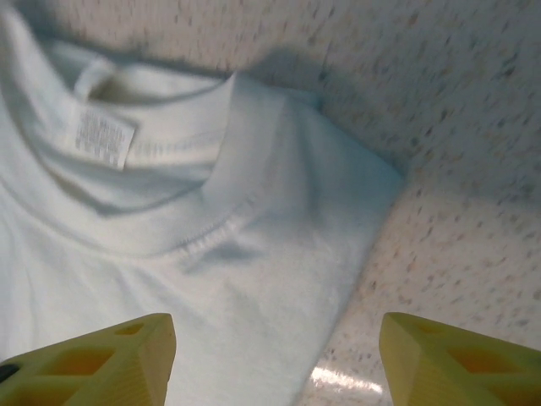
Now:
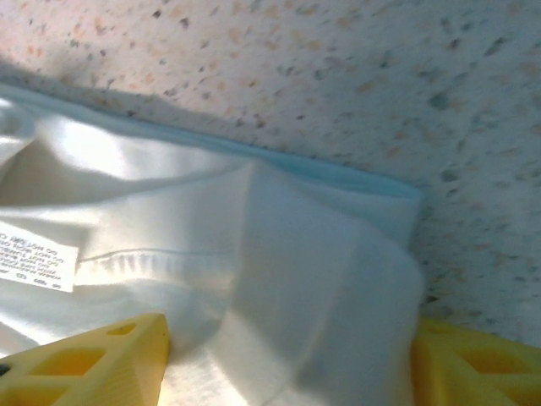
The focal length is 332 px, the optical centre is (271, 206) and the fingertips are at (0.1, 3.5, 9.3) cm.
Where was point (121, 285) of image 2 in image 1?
[151, 164]
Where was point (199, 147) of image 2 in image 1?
[206, 78]
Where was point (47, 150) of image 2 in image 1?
[123, 84]
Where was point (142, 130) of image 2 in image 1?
[178, 73]
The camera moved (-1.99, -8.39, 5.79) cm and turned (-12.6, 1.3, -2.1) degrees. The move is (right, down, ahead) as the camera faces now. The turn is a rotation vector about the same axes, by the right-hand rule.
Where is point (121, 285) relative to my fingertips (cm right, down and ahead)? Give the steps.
In image 1: (151, 164)
Lens distortion: small
Without the rotation = (151, 164) rotated by (12.6, -1.3, 2.1) degrees = (138, 81)
Disparity in y = 81 - 285 = -204 px
Pixels from centre = 81 - 206 = -125 px
Depth = (focal length * move down - pixels from centre * move ahead) / disparity = (332 * (-8.39) - (-125) * 5.79) / (-204) = (-2785.48 - (-723.75)) / (-204) = -2061.73 / (-204) = 10.1 cm
Right of the camera = (x - centre x) * depth / focal length = (121 - 271) * 10.1 / 332 = -4.6 cm
Down from the camera = (y - centre y) * depth / focal length = (285 - 206) * 10.1 / 332 = 2.4 cm
Offset = (right, down, depth) - fingertips = (-4.6, 2.4, 10.1) - (0.1, 3.5, 9.3) = (-4.7, -1.1, 0.8) cm
Between the fingers? maybe
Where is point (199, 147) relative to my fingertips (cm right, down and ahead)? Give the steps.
In image 1: (206, 78)
Lens distortion: small
Without the rotation = (206, 78) rotated by (12.6, -1.3, 2.1) degrees = (196, -19)
Disparity in y = -19 - 147 = -166 px
Pixels from centre = -19 - 206 = -225 px
Depth = (focal length * move down - pixels from centre * move ahead) / disparity = (332 * (-8.39) - (-225) * 5.79) / (-166) = (-2785.48 - (-1302.75)) / (-166) = -1482.73 / (-166) = 8.9 cm
Right of the camera = (x - centre x) * depth / focal length = (199 - 271) * 8.9 / 332 = -1.9 cm
Down from the camera = (y - centre y) * depth / focal length = (147 - 206) * 8.9 / 332 = -1.6 cm
Offset = (right, down, depth) - fingertips = (-1.9, -1.6, 8.9) - (0.1, 3.5, 9.3) = (-2.0, -5.1, -0.4) cm
Between the fingers? no
